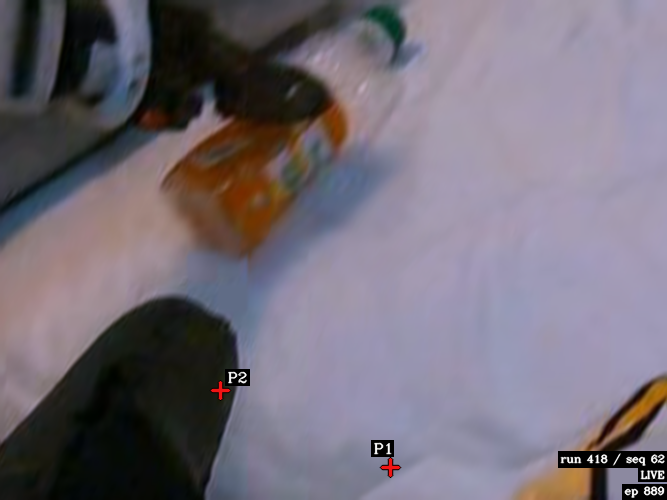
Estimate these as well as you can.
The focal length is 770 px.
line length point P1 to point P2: 248 millimeters
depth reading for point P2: 98 millimeters
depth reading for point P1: 331 millimeters
